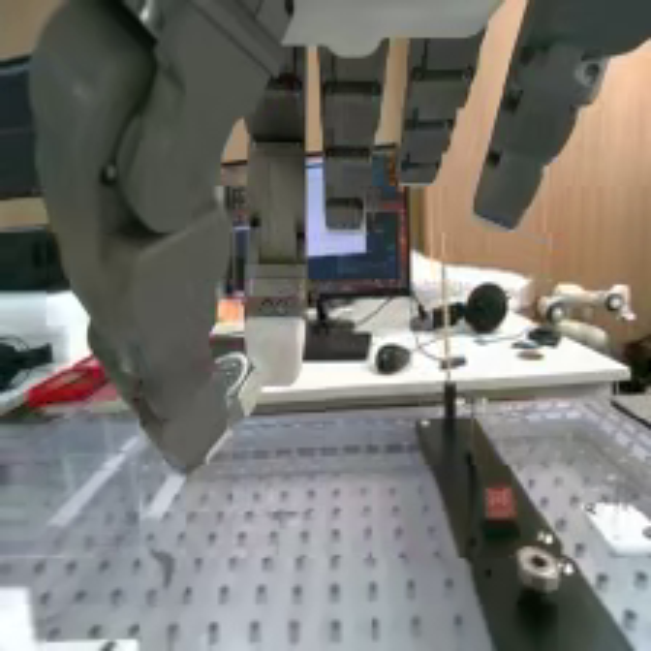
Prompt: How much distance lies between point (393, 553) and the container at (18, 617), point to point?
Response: about 24.9 cm

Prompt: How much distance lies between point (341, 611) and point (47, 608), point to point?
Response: about 19.2 cm

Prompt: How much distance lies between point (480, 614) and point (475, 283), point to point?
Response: about 103.5 cm

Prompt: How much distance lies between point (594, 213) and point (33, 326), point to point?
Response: about 300.2 cm

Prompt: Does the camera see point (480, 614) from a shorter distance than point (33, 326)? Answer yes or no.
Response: yes

